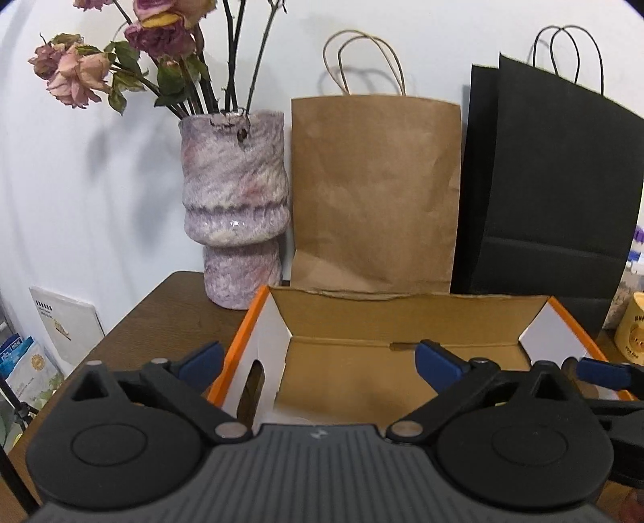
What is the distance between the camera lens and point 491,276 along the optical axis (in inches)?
11.81

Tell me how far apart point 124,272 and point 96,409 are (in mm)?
608

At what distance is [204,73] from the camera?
24.3 cm

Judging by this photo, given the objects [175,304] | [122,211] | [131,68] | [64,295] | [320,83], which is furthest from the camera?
[64,295]

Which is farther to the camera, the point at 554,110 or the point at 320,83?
the point at 320,83

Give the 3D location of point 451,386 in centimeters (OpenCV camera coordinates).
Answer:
(3.9, 3.5, 7.9)

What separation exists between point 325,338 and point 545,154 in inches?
12.47

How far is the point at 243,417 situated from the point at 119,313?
0.600 m

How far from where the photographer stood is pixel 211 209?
0.302m

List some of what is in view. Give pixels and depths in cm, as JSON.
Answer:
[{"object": "dark wooden table", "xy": [169, 318], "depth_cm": 35.6}]

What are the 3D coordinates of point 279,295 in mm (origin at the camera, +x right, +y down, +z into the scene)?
(-41, 27, 300)

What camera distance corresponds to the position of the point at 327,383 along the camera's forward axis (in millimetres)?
273

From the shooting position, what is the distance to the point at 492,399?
0.081 m

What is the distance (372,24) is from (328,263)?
1.082 feet

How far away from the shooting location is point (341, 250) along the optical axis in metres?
0.370

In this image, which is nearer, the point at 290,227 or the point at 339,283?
the point at 339,283

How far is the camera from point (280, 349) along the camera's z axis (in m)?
0.288

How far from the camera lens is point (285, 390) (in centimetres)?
26.2
